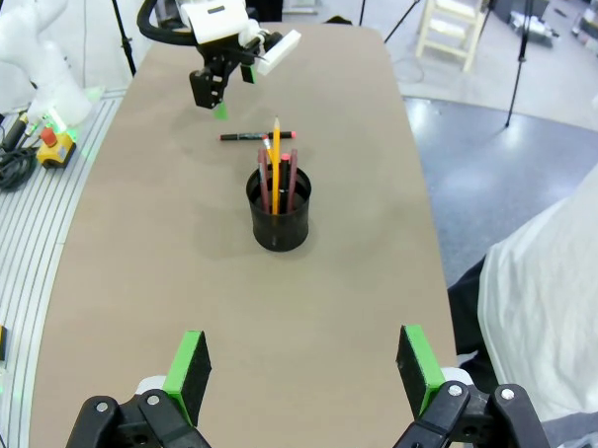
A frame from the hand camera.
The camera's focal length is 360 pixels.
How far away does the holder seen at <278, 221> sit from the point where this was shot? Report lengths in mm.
Approximately 454 millimetres.
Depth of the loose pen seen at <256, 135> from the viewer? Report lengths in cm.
Approximately 62.3 centimetres.
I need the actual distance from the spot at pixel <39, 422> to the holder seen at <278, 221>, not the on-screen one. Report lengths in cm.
Approximately 45.9 centimetres.
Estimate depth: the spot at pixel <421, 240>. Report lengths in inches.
Approximately 20.7 inches.
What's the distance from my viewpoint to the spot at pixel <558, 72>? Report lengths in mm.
Approximately 2639 millimetres.
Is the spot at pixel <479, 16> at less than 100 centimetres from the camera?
No.
